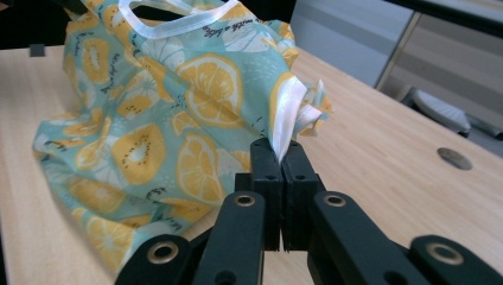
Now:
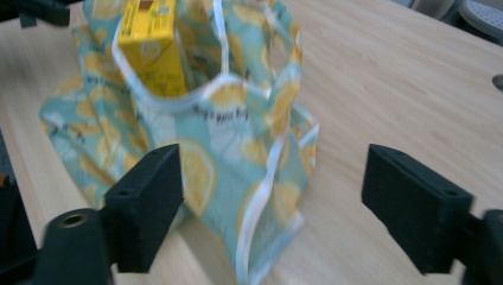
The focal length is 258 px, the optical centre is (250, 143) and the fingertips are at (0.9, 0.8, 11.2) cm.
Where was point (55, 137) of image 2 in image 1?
[45, 163]
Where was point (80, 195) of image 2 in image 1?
[64, 222]
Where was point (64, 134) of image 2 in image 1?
[54, 159]
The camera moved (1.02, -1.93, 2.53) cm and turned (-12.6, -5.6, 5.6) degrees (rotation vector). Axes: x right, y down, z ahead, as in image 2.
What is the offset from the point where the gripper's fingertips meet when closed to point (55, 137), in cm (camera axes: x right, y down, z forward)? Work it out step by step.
In image 1: (45, 163)
Lens distortion: small
With the camera's turn undone = (45, 163) rotated by (12.6, 5.6, -5.6) degrees = (83, 124)
Shift in x = 83 − 55 = 28 px
Pixels from centre = 83 − 250 = -167 px
Depth = (focal length × move right − pixels from centre × move ahead) / shift = (258 × 1.02 − (-167) × 2.53) / 28 = (263.16 − (-422.51)) / 28 = 685.67 / 28 = 24.5 cm
Right of the camera ≈ -18.7 cm
Down from the camera ≈ -0.6 cm
From the fingertips = (right, down, depth) − fingertips = (-18.7, -0.6, 24.5) − (0.9, 0.8, 11.2) = (-19.6, -1.4, 13.3) cm
Would closing now pinch that exact spot? no
